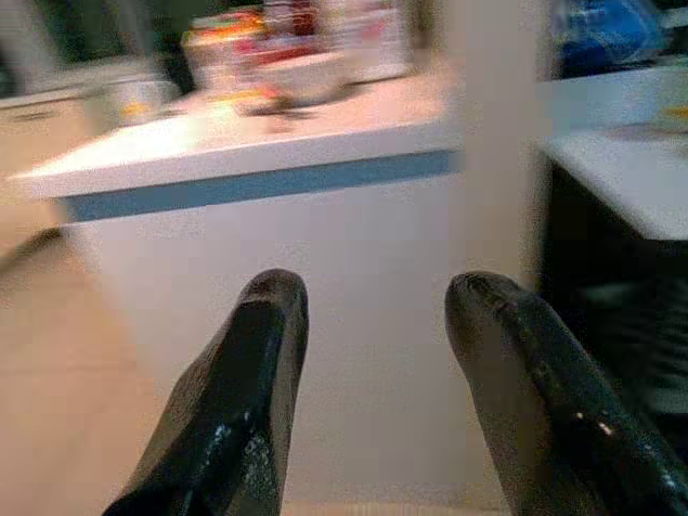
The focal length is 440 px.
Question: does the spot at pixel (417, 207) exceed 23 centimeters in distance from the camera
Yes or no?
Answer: yes

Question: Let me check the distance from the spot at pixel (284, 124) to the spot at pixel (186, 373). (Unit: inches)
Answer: about 21.8 inches

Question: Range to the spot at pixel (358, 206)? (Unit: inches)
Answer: about 21.8 inches

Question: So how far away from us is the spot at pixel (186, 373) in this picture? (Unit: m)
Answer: about 0.069 meters

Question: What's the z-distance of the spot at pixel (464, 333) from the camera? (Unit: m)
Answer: about 0.096 meters

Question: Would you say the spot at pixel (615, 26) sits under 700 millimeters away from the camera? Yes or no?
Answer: no

